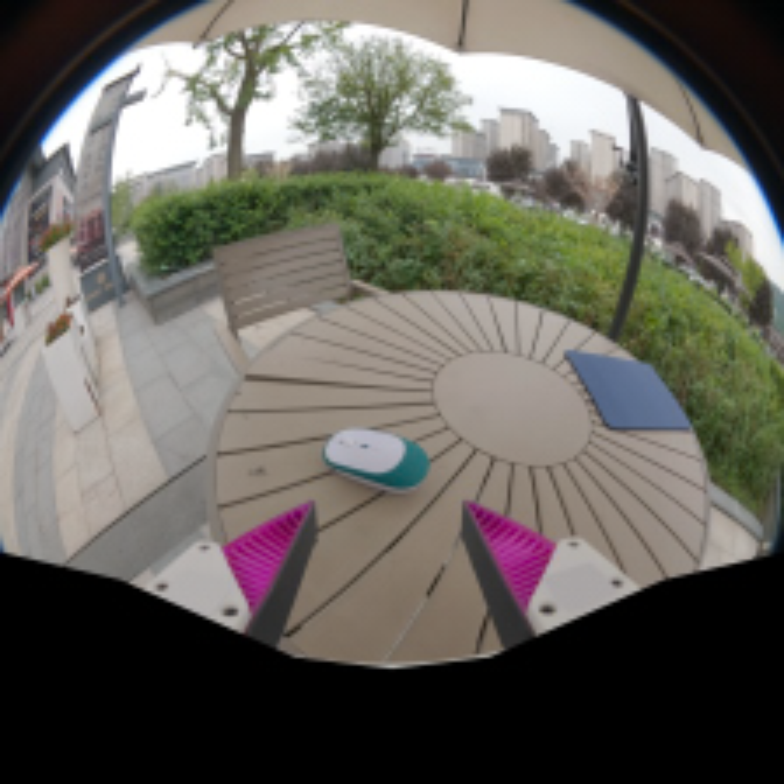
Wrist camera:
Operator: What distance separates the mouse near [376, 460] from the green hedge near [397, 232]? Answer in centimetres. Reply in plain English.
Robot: Going straight from the mouse near [376, 460] to the green hedge near [397, 232] covers 230.9 centimetres.
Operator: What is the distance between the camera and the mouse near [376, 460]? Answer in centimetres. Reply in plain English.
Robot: From where the picture was taken, the mouse near [376, 460] is about 27.8 centimetres away.
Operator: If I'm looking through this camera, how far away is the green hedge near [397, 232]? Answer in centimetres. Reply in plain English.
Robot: The green hedge near [397, 232] is at a depth of 218.2 centimetres.
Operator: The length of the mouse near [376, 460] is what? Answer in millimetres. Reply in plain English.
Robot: The physical length of the mouse near [376, 460] comes to roughly 104 millimetres.
